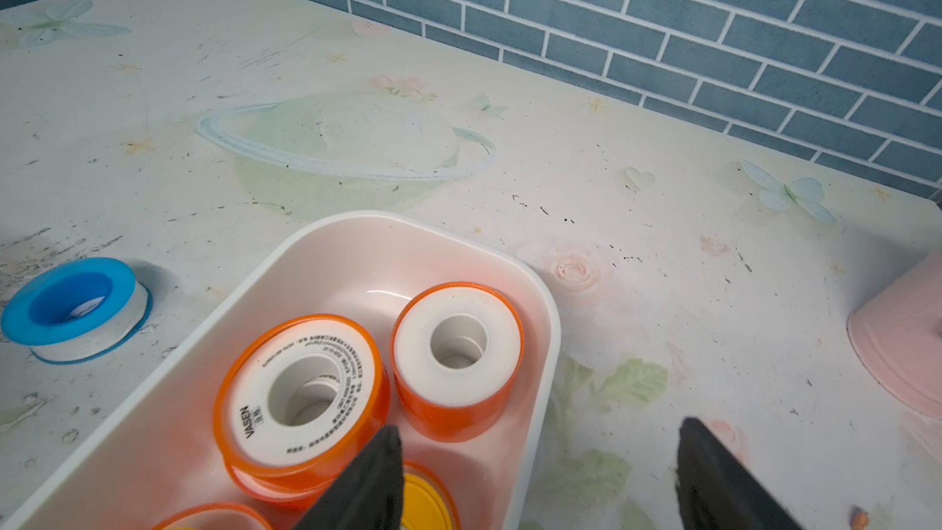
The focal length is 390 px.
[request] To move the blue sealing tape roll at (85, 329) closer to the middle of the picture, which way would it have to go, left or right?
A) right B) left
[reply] A
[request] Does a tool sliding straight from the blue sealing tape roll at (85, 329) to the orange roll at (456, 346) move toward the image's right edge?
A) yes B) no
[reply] A
